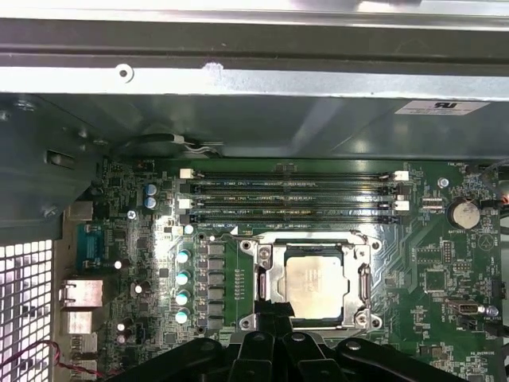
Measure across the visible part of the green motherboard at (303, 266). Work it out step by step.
Physical size ≈ 30.8 cm
Opposite edges: (78, 261), (499, 272)
Apparent size = √((499 - 78)² + (272 - 261)²) = 421 px
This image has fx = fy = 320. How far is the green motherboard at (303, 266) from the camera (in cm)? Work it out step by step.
Depth = focal length × physical size / apparent size = 320 × 30.8 / 421 = 23.4 cm
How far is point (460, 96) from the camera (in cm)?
8.4
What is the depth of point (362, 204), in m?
0.232
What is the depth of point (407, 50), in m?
0.082
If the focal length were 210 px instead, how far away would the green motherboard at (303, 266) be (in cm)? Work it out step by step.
Depth = focal length × physical size / apparent size = 210 × 30.8 / 421 = 15.4 cm
